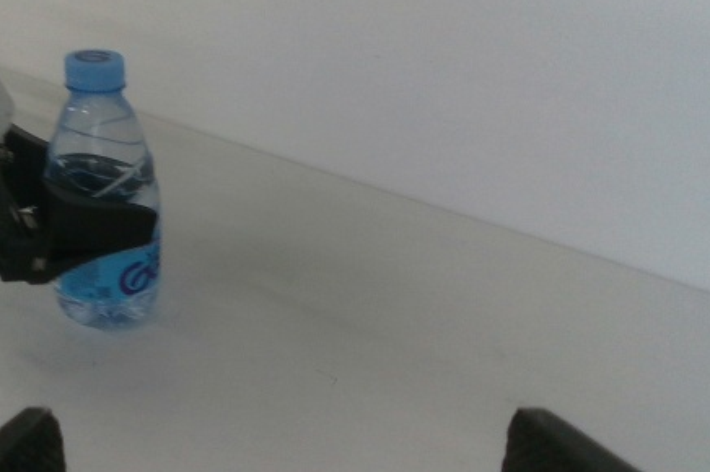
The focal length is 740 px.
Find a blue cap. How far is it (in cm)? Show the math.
Pixel: (93, 65)
Endpoints: (65, 70), (122, 70)
Apparent span = 122 - 65 = 57 px
Actual span ≈ 2.9 cm
Depth = focal length * actual span / apparent span = 740 * 2.9 / 57 = 37.6 cm
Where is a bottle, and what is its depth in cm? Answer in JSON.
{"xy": [101, 160], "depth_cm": 39.5}
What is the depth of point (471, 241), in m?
0.56
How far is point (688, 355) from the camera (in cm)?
46.2
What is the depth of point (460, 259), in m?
0.54
